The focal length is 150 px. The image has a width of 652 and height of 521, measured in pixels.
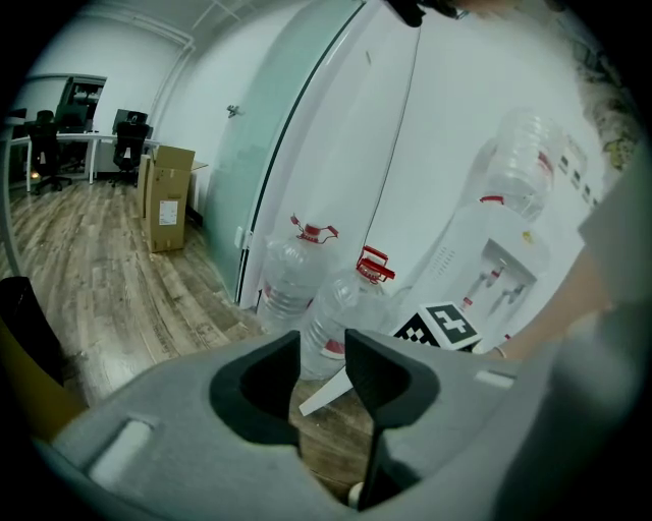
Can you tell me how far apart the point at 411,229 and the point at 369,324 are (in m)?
0.428

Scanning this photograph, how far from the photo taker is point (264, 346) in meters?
0.077

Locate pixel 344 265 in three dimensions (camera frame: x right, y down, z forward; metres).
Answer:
(0.095, 0.039, 0.747)

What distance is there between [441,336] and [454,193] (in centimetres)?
66.4

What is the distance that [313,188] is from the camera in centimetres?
70.8

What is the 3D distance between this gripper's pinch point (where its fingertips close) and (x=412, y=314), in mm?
108

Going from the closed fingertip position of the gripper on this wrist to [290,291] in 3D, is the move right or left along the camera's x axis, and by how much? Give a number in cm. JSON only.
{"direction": "left", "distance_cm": 14.0}

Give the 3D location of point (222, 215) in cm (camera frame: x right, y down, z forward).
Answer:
(-59.8, -24.5, 78.4)

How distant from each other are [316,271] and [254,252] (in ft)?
0.897

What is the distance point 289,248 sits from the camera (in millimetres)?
562

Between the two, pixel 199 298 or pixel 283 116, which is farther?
pixel 199 298

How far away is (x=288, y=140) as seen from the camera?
0.456 metres

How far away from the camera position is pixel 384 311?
49.8 cm

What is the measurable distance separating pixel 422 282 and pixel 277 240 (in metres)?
0.608

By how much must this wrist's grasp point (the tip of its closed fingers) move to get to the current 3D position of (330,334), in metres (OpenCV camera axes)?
(0.009, 0.203, 0.368)

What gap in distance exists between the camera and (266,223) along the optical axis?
0.582 metres

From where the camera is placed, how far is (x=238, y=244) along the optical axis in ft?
1.979

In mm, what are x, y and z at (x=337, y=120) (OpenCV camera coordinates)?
(56, -622, 562)

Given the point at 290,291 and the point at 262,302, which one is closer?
the point at 290,291

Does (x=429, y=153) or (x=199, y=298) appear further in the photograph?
(x=199, y=298)

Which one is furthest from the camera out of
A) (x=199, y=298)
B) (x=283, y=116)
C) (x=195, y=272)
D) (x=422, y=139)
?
(x=195, y=272)

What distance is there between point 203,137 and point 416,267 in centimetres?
202.4

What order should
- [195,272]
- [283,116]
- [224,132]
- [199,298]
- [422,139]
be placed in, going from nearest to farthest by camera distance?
[283,116], [422,139], [199,298], [195,272], [224,132]

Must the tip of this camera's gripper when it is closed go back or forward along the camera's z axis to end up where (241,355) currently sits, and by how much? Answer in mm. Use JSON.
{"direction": "back", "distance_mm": 45}

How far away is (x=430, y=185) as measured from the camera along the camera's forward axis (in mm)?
534

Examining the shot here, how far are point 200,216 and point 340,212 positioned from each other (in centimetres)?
141.2

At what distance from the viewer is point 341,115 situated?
56.0 cm
